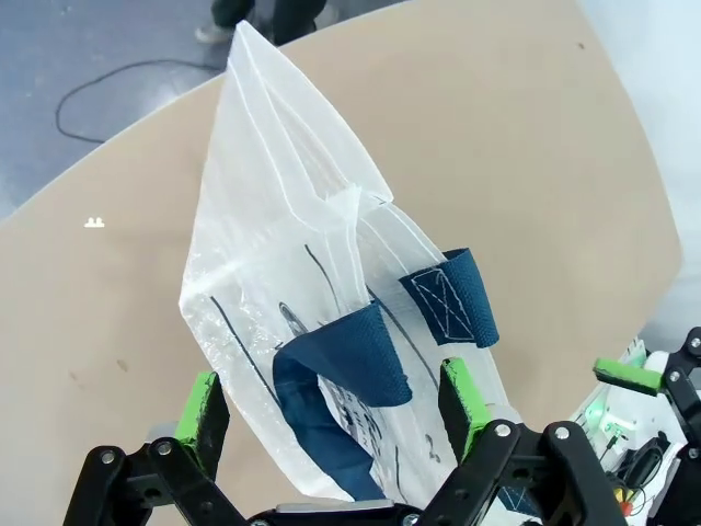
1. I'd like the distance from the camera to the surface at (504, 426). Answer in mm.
96 mm
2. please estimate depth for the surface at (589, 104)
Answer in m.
0.494 m
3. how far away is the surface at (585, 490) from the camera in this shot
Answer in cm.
6.9 cm
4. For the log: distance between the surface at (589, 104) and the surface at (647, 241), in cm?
24.8 cm
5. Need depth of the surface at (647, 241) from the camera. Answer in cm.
53.5 cm
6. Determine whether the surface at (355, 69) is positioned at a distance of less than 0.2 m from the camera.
no
